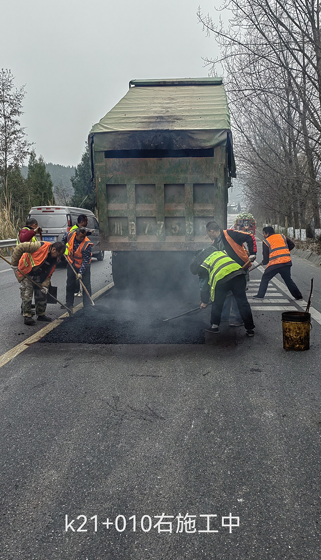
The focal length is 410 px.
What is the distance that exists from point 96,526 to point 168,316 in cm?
418

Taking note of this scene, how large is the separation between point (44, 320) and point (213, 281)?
2.62 metres

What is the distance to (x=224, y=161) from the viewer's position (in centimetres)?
638

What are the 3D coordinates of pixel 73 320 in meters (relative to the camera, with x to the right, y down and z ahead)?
(-1.28, 0.60, 6.09)

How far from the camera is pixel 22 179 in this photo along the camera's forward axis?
2108cm

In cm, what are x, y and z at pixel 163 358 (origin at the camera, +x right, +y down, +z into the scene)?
(4, 85, 452)

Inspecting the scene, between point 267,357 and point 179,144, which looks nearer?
point 267,357

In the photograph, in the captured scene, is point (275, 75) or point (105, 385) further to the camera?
point (275, 75)

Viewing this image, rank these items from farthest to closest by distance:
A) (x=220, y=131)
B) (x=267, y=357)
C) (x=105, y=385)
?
(x=220, y=131) > (x=267, y=357) > (x=105, y=385)

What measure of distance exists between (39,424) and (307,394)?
2204mm

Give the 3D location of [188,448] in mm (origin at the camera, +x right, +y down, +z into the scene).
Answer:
(186, 1109, 2725)

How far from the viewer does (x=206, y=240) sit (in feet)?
21.6

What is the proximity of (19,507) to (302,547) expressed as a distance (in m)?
1.44

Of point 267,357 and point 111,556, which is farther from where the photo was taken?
point 267,357

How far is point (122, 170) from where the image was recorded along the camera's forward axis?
6.54 metres

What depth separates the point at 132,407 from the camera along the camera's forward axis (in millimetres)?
3338

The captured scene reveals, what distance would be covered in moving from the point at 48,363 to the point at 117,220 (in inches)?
121

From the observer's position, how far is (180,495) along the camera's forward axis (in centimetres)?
227

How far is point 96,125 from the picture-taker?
261 inches

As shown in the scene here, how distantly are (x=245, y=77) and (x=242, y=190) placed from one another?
76.7ft

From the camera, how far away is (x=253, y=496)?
2.25 metres

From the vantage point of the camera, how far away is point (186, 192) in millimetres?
6500

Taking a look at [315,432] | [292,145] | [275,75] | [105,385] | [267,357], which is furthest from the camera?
[292,145]
